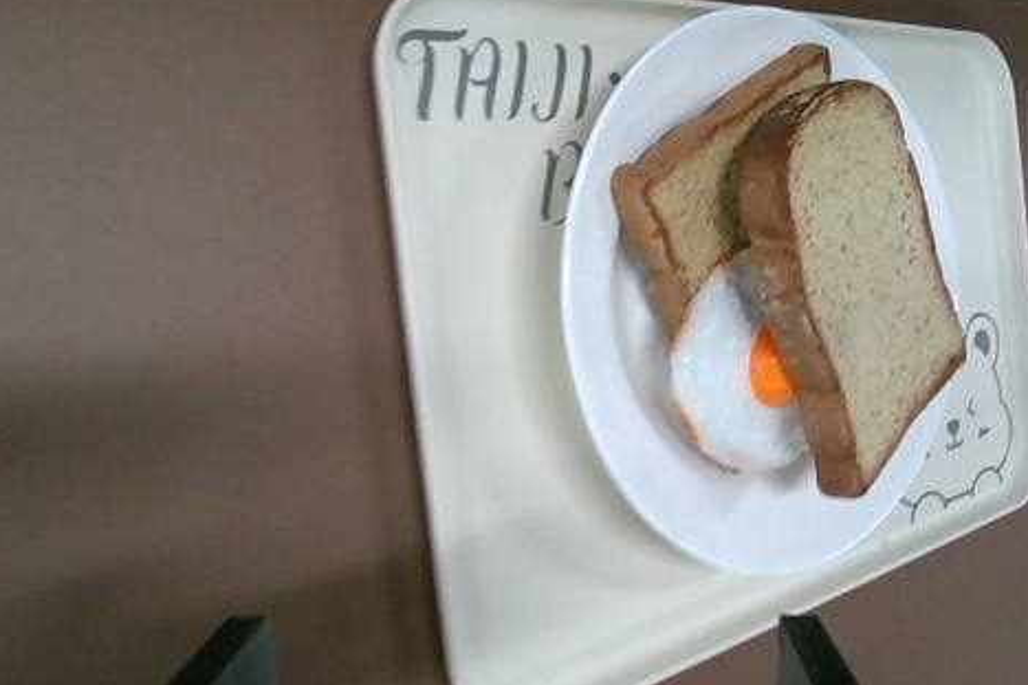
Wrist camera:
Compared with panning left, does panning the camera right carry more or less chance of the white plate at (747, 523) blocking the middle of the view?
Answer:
more
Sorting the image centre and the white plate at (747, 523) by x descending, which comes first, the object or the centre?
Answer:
the object
